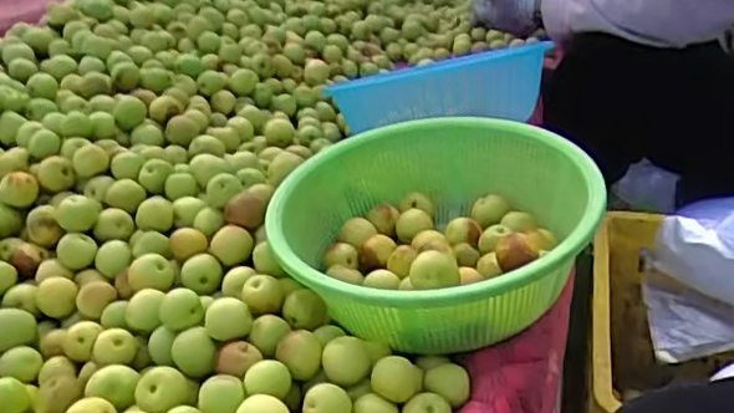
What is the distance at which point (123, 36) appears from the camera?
109.4 centimetres

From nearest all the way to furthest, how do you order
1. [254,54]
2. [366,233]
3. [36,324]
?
[36,324]
[366,233]
[254,54]

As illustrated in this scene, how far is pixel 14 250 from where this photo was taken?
66.4cm

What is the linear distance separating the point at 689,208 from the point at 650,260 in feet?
0.28

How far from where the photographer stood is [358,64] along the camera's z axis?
1308mm

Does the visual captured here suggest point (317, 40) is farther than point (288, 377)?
Yes

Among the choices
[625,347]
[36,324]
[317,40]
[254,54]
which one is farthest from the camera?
[317,40]

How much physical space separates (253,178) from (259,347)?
0.771 ft

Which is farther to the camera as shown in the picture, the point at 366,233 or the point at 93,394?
the point at 366,233

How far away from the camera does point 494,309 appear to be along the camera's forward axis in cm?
50.8

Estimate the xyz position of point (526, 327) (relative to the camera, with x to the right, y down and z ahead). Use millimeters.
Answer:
(123, 94, 557)

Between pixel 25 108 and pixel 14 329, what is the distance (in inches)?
13.41

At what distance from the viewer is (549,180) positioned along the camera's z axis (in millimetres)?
704

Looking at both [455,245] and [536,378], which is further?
[455,245]

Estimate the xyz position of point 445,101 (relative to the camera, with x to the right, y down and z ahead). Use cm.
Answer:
(10.2, -13.5, 93.0)

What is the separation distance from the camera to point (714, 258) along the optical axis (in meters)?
0.87

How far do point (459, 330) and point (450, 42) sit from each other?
3.690 ft

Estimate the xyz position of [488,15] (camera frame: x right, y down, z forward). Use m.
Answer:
(0.264, -0.415, 1.570)

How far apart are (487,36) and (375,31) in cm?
25.0

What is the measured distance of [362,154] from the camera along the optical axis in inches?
28.73

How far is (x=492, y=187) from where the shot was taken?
2.482 feet

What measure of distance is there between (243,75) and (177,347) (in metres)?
0.60

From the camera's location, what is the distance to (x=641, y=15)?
3.317 ft
